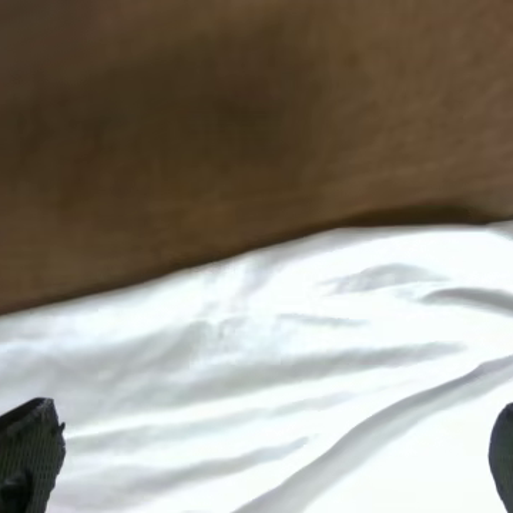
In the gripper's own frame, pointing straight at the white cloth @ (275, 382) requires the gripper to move down.
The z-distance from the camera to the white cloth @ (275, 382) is 0.193 m.
